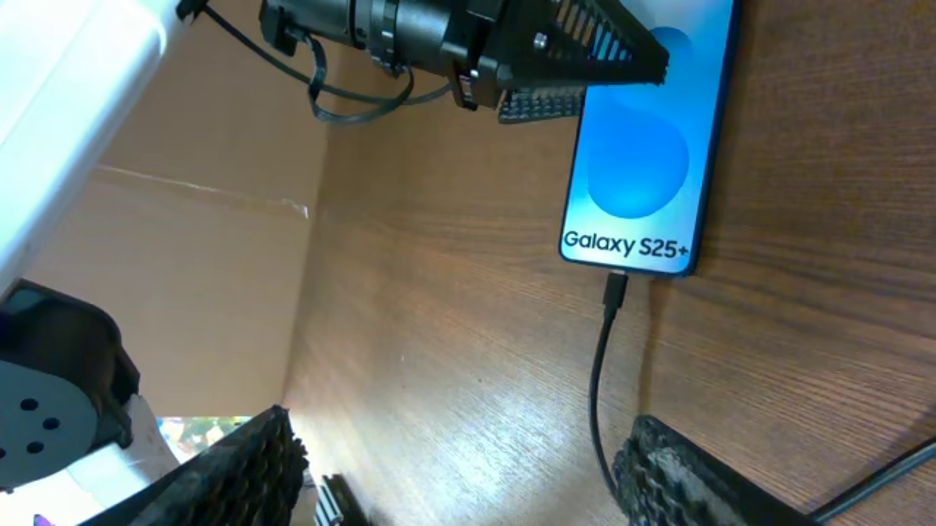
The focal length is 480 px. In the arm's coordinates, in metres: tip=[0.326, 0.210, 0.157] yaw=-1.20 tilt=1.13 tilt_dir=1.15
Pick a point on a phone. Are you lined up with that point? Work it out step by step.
Phone: pixel (648, 124)
Spot straight below the gripper: (822, 416)
Offset right in the image ≈ -0.054 m
Offset up in the image ≈ 0.152 m
Image right, in the arm's axes = (cos(yaw), sin(yaw)) = (cos(-1.20), sin(-1.20)) = (0.362, -0.932)
Image up, in the arm's axes = (-sin(yaw), cos(yaw)) = (0.932, 0.362)
Move = offset right × image right + offset up × image up = -0.054 × (0.362, -0.932) + 0.152 × (0.932, 0.362) = (0.122, 0.105) m
Goal = tip + move = (0.326, 0.210) + (0.122, 0.105) = (0.448, 0.315) m
Length of the move = √(0.122² + 0.105²) = 0.161 m
Lined up (within 0.02 m)? 0.161 ≥ 0.02, so no
